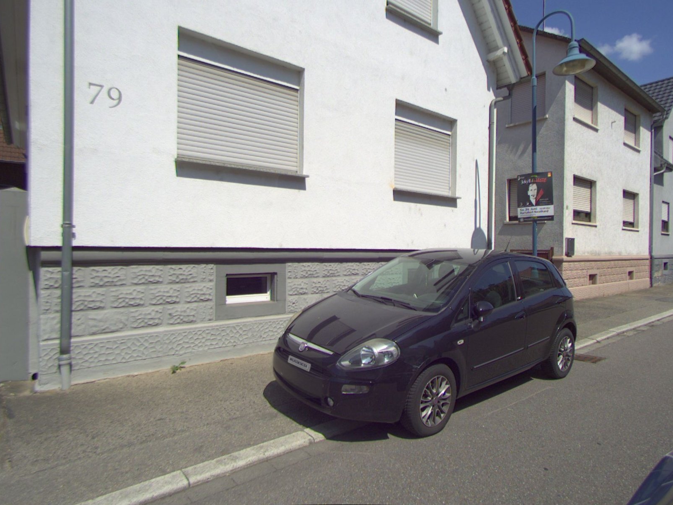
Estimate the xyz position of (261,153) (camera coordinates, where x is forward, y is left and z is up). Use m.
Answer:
(5.65, 1.01, 1.29)

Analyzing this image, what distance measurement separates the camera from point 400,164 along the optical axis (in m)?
7.31

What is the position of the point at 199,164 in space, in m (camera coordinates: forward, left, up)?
(5.01, 1.64, 1.01)

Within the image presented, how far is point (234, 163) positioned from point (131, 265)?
1758 mm

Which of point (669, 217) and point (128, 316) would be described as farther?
point (669, 217)

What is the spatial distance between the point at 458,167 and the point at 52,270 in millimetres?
6766

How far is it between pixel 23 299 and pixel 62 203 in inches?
41.3

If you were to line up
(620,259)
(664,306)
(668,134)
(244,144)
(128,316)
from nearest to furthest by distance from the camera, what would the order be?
(128,316) → (244,144) → (664,306) → (620,259) → (668,134)

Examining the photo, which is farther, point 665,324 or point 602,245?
point 602,245

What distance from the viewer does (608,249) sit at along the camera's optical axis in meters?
13.4

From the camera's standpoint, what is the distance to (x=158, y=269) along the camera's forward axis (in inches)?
189

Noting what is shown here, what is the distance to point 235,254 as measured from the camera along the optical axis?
5343 mm

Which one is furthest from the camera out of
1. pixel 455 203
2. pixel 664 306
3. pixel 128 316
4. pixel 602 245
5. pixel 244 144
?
pixel 602 245

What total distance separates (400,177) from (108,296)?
15.9 feet

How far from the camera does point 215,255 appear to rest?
518 centimetres

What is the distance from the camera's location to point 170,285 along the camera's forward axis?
16.1 feet

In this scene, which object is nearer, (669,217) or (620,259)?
(620,259)

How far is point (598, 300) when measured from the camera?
11.6 metres

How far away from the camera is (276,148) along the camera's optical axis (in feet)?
19.1

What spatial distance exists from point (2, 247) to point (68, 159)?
3.58 feet

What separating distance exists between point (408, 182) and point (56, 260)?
17.6 feet

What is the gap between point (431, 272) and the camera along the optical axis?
5.50 metres

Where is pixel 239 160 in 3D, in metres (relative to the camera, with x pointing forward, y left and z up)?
(5.47, 1.26, 1.16)
